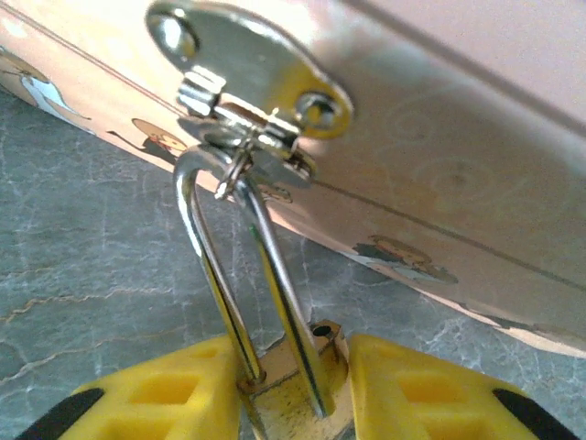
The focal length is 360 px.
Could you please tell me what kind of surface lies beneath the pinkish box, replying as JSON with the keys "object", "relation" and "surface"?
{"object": "pinkish box", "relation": "on", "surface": "grey surface with pale vein-like lines"}
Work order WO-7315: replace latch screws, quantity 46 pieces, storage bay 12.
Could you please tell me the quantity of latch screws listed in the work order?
The work order lists 46 pieces.
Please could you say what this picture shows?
Yellow gripper fingers are holding a padlock whose long shackle hangs from the metal latch of a pinkish, decorated box on a grey, veined surface.
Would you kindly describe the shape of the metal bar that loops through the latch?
It is shaped like a long, narrow U.
Say which is nearer to the lens: the point at [130, 407] or the point at [11, 302].
point at [130, 407]
